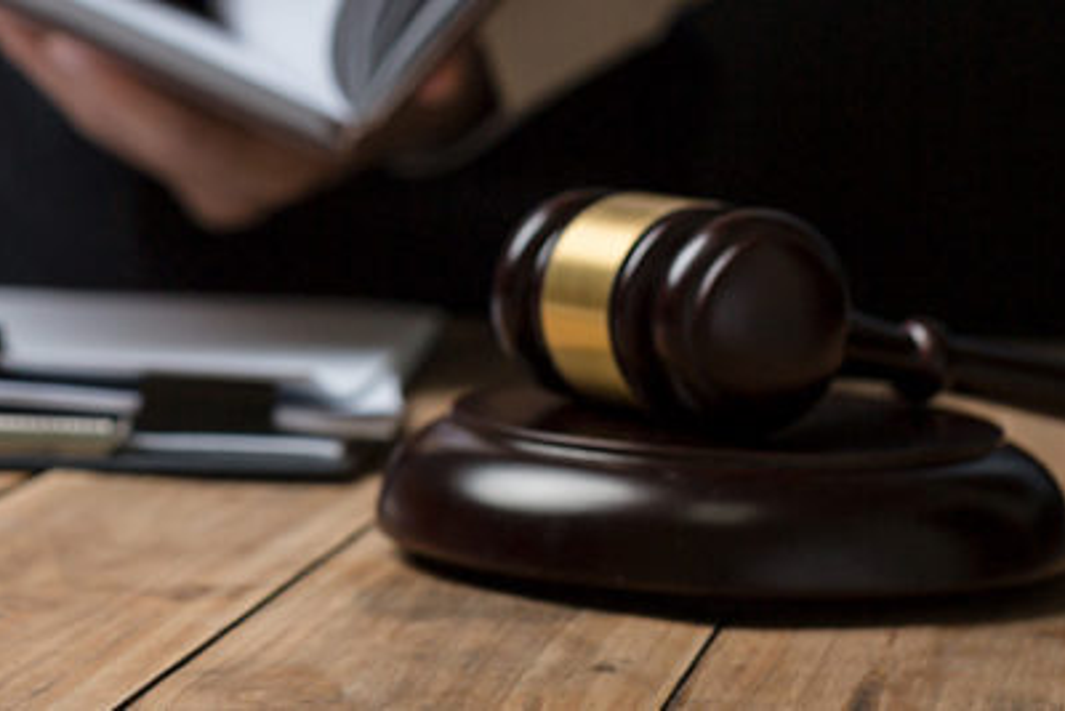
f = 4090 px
Q1. How far off is the wooden sound block at (725,499) from whoever took this picture, in millimeters?
A1. about 699 millimeters

Q2. Along the viewing direction, how far away is the surface at (895,557), in millimeters?
A2. about 698 millimeters

Q3. Is distance camera to the stack of documents at (67,382) smaller than 600 millimeters?
A3. no

Q4. Which is the more faraway one, the surface at (275,419) or the gavel head at (674,310)?
A4. the surface at (275,419)

